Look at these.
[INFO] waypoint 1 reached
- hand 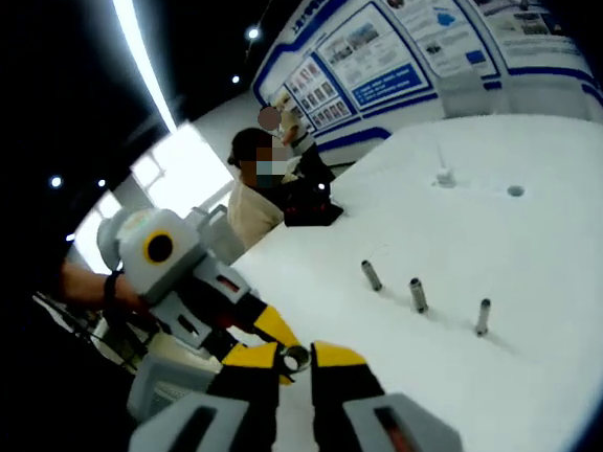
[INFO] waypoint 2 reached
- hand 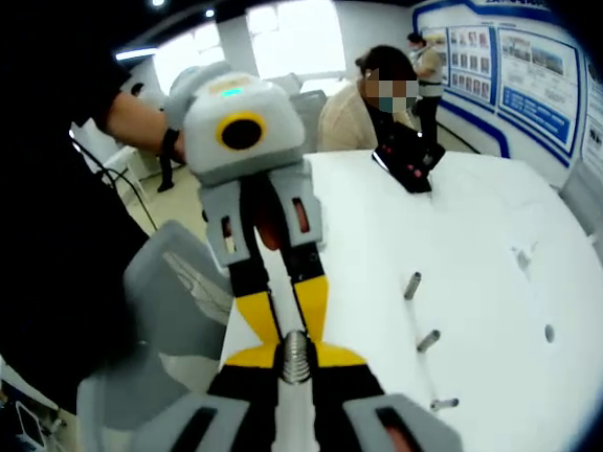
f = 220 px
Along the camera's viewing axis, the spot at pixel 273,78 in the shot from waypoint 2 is 341 cm out.
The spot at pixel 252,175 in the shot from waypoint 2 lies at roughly 15 cm from the camera.
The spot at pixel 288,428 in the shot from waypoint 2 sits 19 cm from the camera.
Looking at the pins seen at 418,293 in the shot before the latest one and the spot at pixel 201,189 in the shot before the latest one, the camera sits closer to the pins seen at 418,293 in the shot before the latest one.
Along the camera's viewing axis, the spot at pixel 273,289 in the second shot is 35 cm out.
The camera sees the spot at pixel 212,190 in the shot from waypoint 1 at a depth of 410 cm.
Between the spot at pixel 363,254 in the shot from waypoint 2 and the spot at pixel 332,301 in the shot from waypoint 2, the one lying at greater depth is the spot at pixel 363,254 in the shot from waypoint 2.
